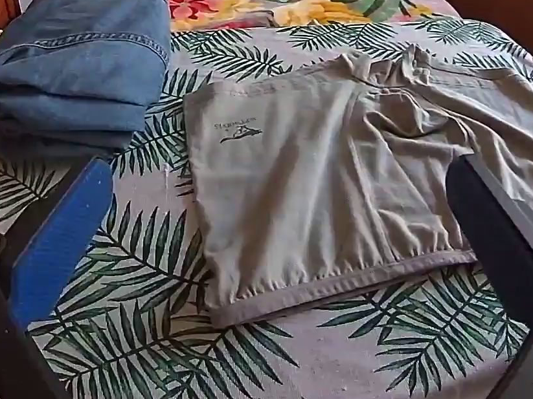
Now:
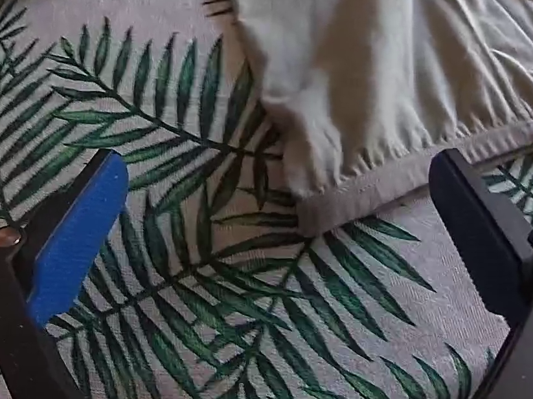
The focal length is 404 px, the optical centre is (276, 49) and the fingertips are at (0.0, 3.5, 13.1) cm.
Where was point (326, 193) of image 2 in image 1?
[224, 307]
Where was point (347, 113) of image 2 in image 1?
[248, 263]
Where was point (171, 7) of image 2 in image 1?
[155, 188]
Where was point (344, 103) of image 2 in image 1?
[249, 256]
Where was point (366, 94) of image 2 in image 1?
[260, 253]
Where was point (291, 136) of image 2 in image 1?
[214, 275]
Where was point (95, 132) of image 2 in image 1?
[108, 266]
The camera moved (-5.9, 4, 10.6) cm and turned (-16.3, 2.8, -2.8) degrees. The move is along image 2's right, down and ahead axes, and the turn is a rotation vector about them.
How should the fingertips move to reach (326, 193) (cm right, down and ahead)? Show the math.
In image 1: (224, 307)
Lens distortion: too large to triangulate
Depth ≈ 11.8 cm
Right of the camera ≈ 1.5 cm
Down from the camera ≈ 4.4 cm
Offset = (right, down, depth) - fingertips = (1.5, 4.4, 11.8) - (0.0, 3.5, 13.1) = (1.5, 0.9, -1.3) cm
Between the fingers? yes
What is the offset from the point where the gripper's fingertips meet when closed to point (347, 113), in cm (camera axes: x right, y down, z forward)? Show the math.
In image 1: (248, 263)
Lens distortion: significant, but it mostly cancels in the depth
Corrected for the turn = (248, 263) rotated by (16.3, -2.8, 2.8) degrees = (225, 131)
Parallax in x = 225 - 347 = -122 px
Pixels from centre = 225 - 276 = -51 px
Depth = (focal length × move right - pixels from centre × move ahead) / parallax = (404 × (-5.9) - (-51) × 10.6) / (-122) = (-2383.6 - (-540.6)) / (-122) = -1843 / (-122) = 15.1 cm
Right of the camera = (x - centre x) × depth / focal length = (347 - 276) × 15.1 / 404 = 2.7 cm
Down from the camera = (y - centre y) × depth / focal length = (113 - 49) × 15.1 / 404 = 2.4 cm
Offset = (right, down, depth) - fingertips = (2.7, 2.4, 15.1) - (0.0, 3.5, 13.1) = (2.7, -1.1, 2.0) cm
Between the fingers? no
